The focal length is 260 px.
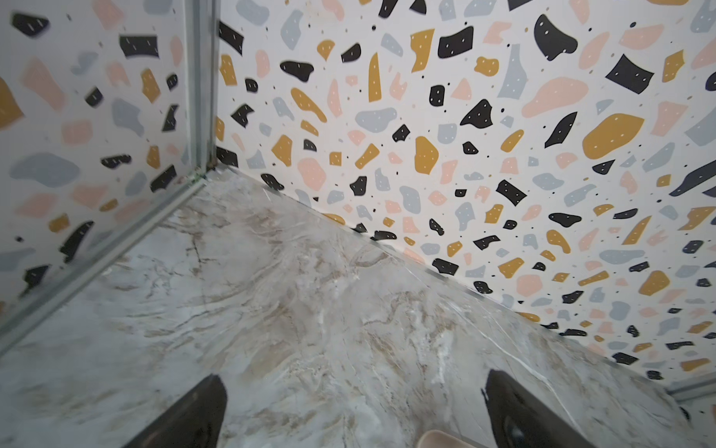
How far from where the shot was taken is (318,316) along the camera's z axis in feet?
1.242

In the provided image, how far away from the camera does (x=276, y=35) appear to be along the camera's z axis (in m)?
0.390

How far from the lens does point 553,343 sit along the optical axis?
55.7 cm

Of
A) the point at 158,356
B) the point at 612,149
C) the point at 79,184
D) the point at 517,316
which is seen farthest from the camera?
the point at 517,316

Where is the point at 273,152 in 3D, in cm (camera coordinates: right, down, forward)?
(-15.7, -12.2, 49.8)

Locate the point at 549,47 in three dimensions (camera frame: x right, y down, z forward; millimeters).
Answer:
(239, -205, 342)

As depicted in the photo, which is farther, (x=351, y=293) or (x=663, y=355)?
(x=663, y=355)

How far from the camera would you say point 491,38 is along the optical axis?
1.141 ft

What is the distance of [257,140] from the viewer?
19.31 inches

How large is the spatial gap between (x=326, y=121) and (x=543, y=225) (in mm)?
421

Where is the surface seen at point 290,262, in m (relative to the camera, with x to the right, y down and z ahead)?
(-0.108, 0.059, 0.422)

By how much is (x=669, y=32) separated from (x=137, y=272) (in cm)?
68.0

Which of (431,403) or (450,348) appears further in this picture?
(450,348)

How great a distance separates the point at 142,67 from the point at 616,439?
3.019 ft

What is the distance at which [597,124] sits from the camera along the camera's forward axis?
0.377m

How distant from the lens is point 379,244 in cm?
55.5

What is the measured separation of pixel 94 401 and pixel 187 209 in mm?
247

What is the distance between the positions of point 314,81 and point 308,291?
0.299 m

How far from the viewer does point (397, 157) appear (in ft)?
1.503

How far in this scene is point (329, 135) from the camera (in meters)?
0.459

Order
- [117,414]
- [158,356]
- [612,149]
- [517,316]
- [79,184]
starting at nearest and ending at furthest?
[117,414], [158,356], [79,184], [612,149], [517,316]

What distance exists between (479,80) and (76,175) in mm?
519

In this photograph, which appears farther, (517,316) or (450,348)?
(517,316)
